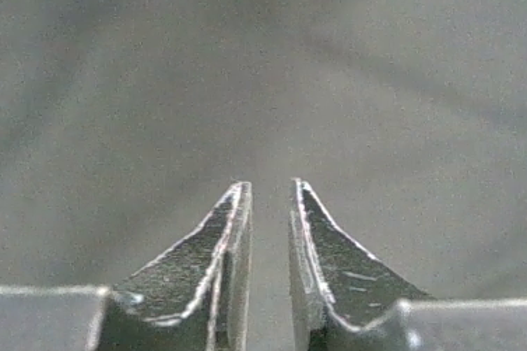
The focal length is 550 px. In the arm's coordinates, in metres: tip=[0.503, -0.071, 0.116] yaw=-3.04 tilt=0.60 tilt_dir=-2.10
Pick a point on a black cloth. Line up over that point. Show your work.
Black cloth: pixel (115, 31)
Where the gripper would land: (182, 83)
Gap right in the picture ≈ -0.026 m
Gap up in the picture ≈ 0.025 m
Picture right, in the arm's axes = (cos(yaw), sin(yaw)) = (cos(-3.04), sin(-3.04)) = (-0.995, -0.101)
Picture up, in the arm's axes = (-sin(yaw), cos(yaw)) = (0.101, -0.995)
Move = gap right * picture right + gap up * picture up = -0.026 * (-0.995, -0.101) + 0.025 * (0.101, -0.995) = (0.028, -0.022) m
Goal = tip + move = (0.503, -0.071) + (0.028, -0.022) = (0.531, -0.093) m
Length of the move = sqrt(0.028^2 + (-0.022)^2) = 0.036 m
Lined up already (within 0.02 m)? 0.036 >= 0.02, so no
